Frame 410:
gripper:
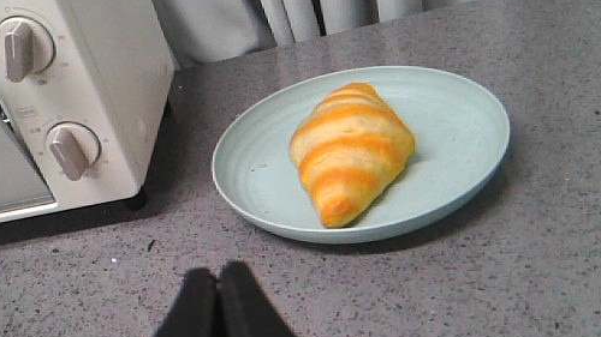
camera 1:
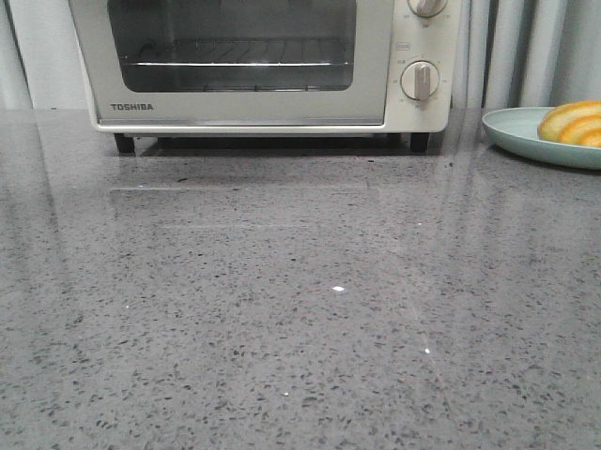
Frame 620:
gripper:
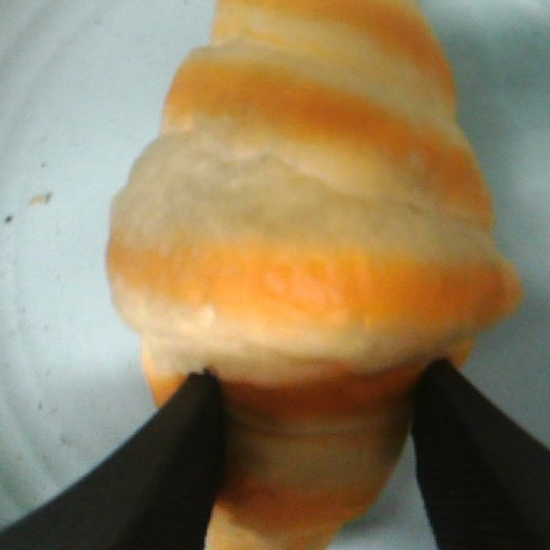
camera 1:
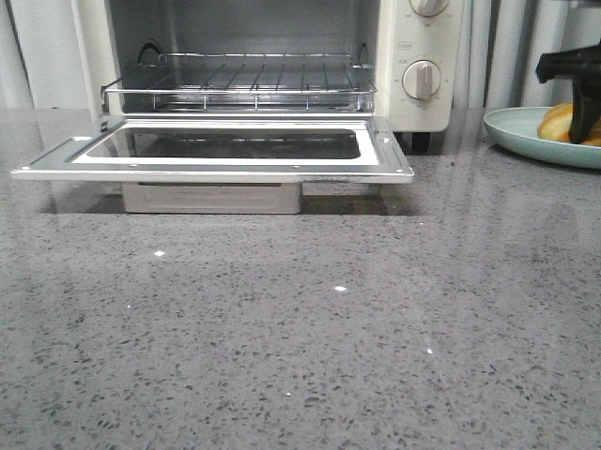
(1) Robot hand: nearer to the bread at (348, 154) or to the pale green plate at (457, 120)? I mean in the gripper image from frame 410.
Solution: The bread
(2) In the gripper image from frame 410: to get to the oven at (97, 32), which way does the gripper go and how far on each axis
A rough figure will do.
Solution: Left 8 centimetres, up 1 centimetre, forward 31 centimetres
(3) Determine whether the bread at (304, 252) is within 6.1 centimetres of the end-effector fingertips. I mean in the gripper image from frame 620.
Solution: Yes
